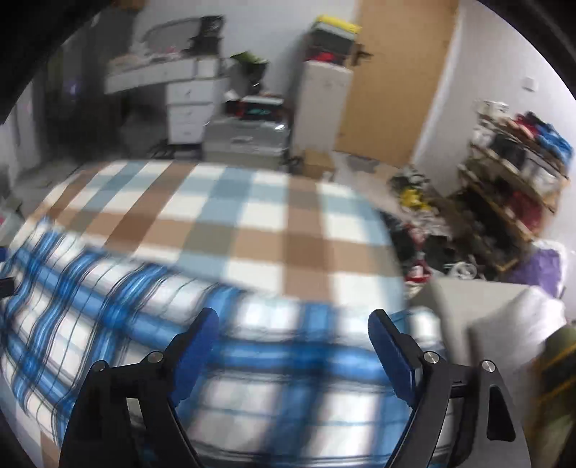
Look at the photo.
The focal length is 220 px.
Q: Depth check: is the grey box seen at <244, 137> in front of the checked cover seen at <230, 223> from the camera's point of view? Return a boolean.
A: False
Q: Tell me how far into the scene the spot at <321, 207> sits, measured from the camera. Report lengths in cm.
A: Approximately 38.8 centimetres
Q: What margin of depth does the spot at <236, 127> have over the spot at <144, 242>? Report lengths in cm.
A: Approximately 78.4 centimetres
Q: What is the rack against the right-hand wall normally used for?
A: Storing things on shelves
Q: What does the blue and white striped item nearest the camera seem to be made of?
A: Fabric
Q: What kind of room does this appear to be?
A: A cluttered bedroom
